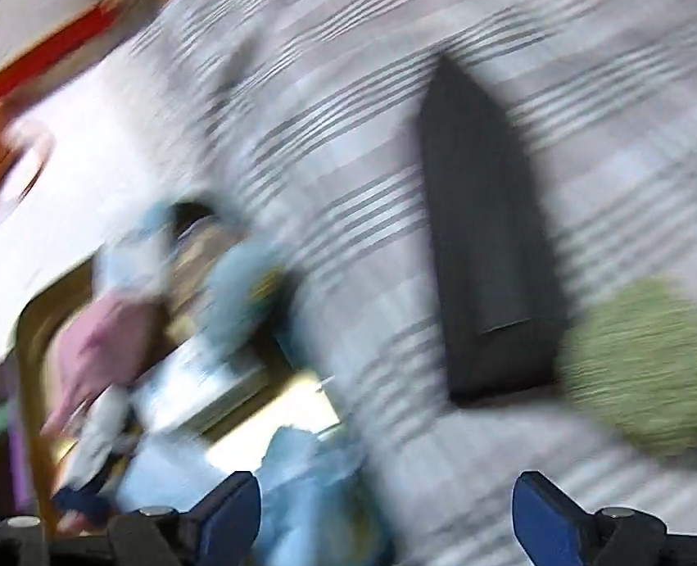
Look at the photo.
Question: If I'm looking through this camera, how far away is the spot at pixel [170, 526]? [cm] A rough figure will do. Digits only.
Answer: 9

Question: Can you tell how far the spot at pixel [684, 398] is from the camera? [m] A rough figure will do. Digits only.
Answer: 0.18

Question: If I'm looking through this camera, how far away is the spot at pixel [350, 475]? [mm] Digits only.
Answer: 293

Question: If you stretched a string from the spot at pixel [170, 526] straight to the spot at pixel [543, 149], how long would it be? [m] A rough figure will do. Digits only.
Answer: 0.28

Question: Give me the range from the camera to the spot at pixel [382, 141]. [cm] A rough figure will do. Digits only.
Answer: 36

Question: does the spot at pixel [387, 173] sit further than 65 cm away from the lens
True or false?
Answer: False.

